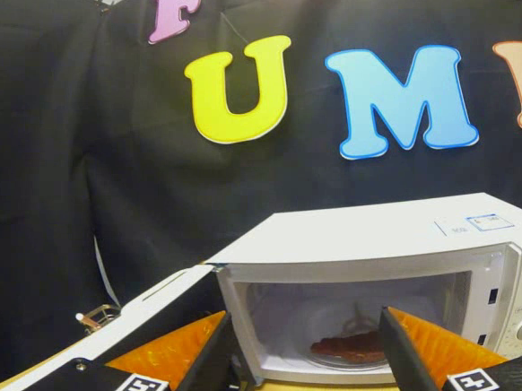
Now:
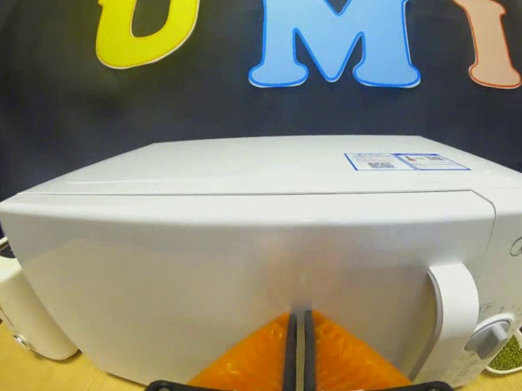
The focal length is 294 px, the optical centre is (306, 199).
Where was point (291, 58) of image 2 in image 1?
[372, 132]
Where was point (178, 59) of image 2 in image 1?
[275, 134]
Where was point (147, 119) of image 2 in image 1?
[254, 187]
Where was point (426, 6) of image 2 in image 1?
[473, 63]
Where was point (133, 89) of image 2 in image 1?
[235, 159]
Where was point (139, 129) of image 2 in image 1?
[247, 195]
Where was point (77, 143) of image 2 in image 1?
[186, 206]
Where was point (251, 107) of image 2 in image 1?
[344, 176]
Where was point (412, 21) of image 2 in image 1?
[464, 82]
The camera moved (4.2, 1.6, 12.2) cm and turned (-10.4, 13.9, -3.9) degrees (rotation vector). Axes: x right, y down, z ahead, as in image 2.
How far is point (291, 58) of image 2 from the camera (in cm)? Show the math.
Same point in image 1: (372, 132)
Lens distortion: too large to triangulate
Depth ≈ 50.4 cm
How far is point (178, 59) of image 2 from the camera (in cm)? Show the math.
Same point in image 1: (275, 134)
Lens distortion: too large to triangulate
Depth ≈ 49.3 cm
